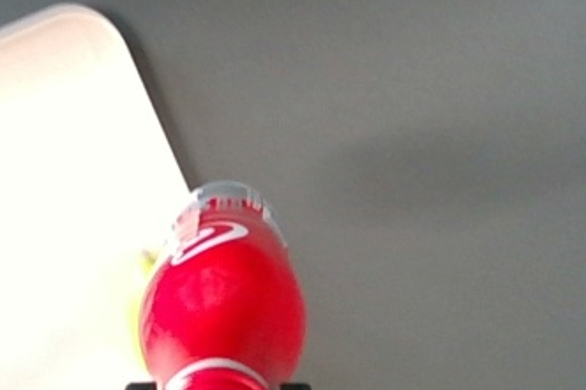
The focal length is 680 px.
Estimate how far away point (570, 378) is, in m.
0.457
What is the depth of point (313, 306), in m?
0.448
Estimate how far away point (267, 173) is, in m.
0.431
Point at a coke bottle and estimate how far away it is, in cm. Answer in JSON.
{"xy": [221, 327], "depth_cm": 16.4}
